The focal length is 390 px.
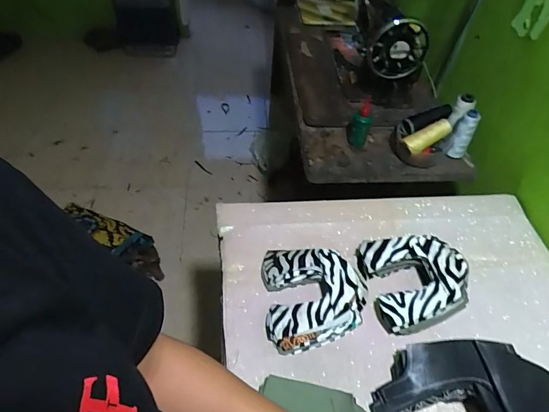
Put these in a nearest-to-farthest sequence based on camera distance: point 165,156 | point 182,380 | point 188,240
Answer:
point 182,380 → point 188,240 → point 165,156

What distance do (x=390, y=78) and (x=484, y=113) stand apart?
236 millimetres

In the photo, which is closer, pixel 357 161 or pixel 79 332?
pixel 79 332

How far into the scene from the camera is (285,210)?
2.493 feet

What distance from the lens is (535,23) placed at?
0.760 metres

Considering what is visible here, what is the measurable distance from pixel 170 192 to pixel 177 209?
104 mm

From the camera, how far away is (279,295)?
0.650m

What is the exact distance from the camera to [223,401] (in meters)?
0.360

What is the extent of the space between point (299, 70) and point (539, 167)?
633 millimetres

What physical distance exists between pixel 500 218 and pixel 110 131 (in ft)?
6.187

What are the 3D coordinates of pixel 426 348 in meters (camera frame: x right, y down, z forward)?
(0.211, 0.198, 0.547)

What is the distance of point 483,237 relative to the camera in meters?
0.758

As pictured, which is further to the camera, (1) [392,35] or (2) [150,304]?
(1) [392,35]

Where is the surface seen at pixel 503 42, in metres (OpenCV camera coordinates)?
(0.514, -0.366, 0.885)

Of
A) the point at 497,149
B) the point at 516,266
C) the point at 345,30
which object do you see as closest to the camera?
the point at 516,266

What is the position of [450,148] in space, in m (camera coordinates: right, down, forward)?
(0.395, -0.129, 0.887)

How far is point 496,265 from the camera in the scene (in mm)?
717

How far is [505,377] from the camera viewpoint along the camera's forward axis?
0.489 meters

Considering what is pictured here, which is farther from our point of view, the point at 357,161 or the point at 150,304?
the point at 357,161

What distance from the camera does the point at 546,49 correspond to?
2.478ft

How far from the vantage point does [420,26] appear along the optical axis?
32.76 inches

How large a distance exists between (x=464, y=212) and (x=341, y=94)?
444mm

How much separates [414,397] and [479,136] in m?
0.661
